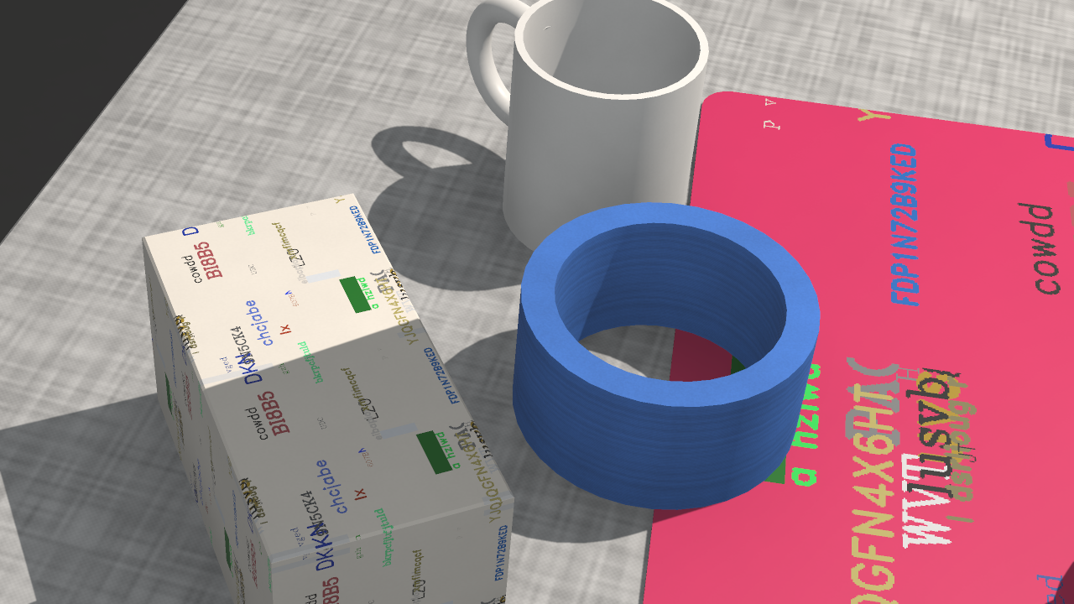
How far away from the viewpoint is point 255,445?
522 mm

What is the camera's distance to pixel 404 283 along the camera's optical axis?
26.93 inches

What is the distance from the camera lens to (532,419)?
61.7 centimetres

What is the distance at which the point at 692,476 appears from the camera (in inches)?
23.60

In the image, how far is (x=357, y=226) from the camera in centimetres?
59.4

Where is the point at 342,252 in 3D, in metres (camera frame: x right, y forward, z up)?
(-0.060, 0.584, 0.015)

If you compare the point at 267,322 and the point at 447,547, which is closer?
the point at 447,547

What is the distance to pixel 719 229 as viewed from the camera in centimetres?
64.0

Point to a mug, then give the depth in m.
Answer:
(581,128), 0.654 m

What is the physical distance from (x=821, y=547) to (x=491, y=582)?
122 mm

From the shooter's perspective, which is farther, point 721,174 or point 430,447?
point 721,174

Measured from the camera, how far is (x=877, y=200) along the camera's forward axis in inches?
28.89

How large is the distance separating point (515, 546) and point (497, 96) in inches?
8.08

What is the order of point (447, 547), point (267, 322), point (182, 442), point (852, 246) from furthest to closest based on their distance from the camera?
1. point (852, 246)
2. point (182, 442)
3. point (267, 322)
4. point (447, 547)

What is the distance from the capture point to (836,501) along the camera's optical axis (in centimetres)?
61.7

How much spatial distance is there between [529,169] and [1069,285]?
0.208 meters

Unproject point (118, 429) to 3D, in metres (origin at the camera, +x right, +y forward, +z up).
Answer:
(-0.138, 0.623, -0.042)

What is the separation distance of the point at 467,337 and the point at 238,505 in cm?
16.1
